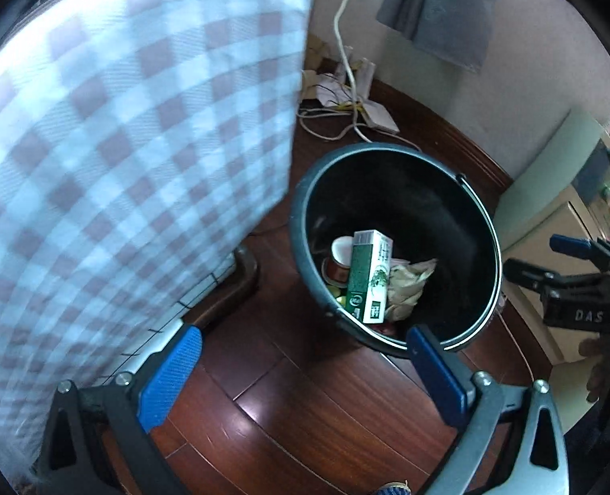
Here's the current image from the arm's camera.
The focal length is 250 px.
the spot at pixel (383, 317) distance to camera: 34 cm.
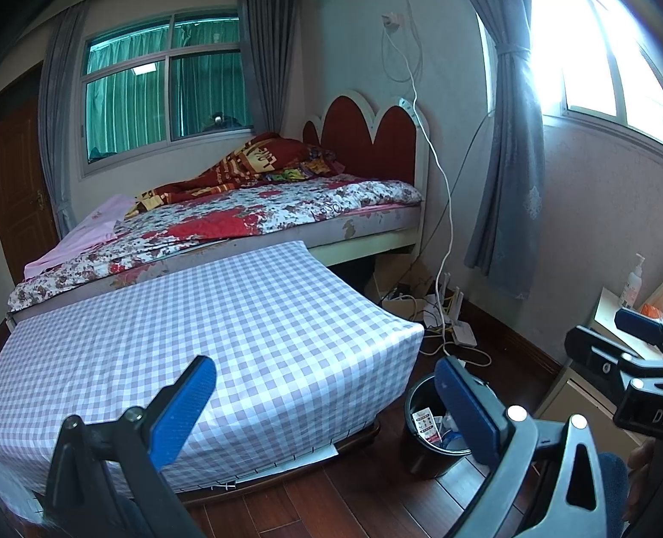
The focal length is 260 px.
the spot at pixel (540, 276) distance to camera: 77 cm.
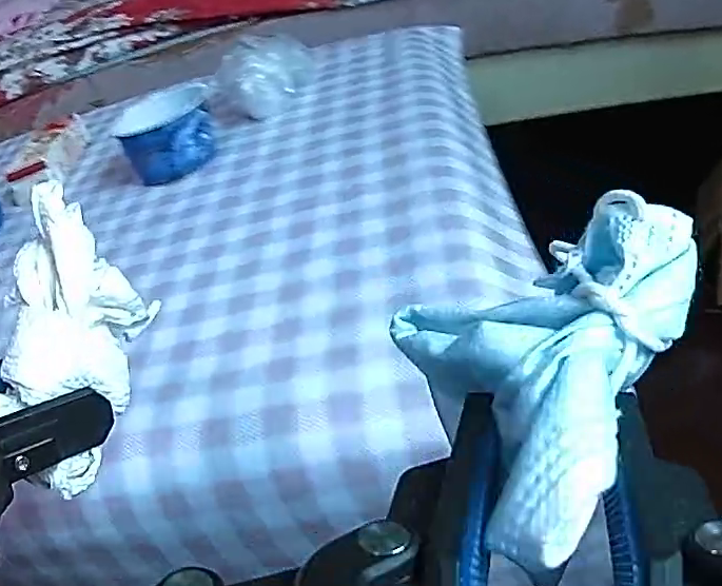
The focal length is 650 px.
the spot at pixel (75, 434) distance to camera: 18 cm.
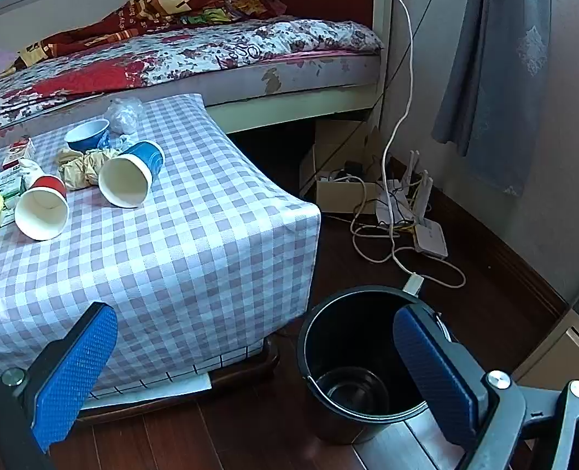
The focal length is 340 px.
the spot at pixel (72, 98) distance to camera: 65 cm.
